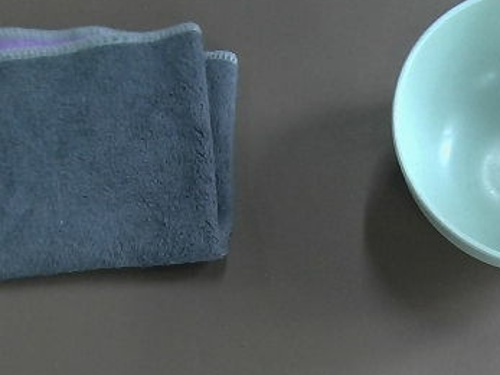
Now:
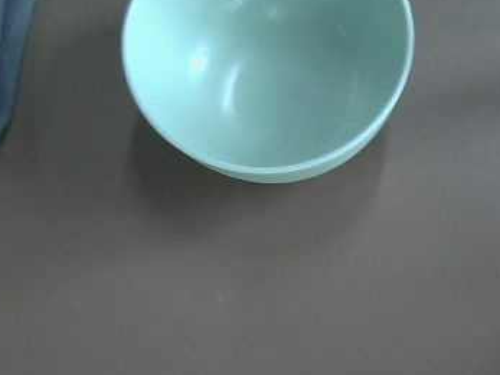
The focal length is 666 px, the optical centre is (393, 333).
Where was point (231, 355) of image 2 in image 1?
out of view
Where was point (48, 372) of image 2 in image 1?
out of view
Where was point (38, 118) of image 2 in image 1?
[261, 222]
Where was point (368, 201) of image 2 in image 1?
out of view
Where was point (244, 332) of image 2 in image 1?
out of view
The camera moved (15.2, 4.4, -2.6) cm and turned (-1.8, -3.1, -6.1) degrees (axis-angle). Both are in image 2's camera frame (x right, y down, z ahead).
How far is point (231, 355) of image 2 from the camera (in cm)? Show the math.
Match in image 1: out of view, so can't triangulate
Estimated depth ≈ 34.4 cm
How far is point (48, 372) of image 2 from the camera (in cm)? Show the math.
Match in image 1: out of view, so can't triangulate
Estimated depth ≈ 34.1 cm
